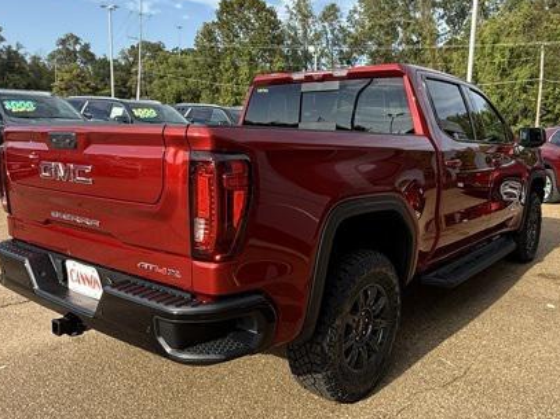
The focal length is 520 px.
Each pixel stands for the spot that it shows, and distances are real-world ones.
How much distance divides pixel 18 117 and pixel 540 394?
9066 millimetres

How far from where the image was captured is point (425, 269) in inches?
142

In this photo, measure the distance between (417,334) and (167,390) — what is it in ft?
5.88

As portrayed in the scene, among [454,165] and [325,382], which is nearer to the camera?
[325,382]

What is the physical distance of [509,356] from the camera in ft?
11.1

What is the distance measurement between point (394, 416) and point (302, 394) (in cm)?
53

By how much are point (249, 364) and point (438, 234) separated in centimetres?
151

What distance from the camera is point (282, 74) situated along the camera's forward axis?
4170mm

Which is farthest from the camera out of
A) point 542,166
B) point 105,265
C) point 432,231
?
point 542,166

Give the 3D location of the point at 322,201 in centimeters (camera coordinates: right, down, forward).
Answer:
(20, -4, 238)

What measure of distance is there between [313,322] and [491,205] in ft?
8.48

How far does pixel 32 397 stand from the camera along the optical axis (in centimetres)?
290

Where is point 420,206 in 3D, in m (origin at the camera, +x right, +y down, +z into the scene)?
(0.86, -0.02, 3.16)

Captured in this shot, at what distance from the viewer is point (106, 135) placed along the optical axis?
7.85ft

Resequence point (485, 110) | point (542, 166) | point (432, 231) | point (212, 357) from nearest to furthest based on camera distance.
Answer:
point (212, 357), point (432, 231), point (485, 110), point (542, 166)

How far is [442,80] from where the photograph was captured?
3981 millimetres

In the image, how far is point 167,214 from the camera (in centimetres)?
215

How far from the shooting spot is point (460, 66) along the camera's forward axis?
38192 millimetres

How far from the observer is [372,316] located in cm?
288

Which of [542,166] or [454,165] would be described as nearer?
[454,165]

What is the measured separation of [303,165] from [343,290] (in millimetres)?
691

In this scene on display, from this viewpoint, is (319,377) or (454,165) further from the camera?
(454,165)

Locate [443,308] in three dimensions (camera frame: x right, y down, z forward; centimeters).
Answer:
(136, 82, 427)
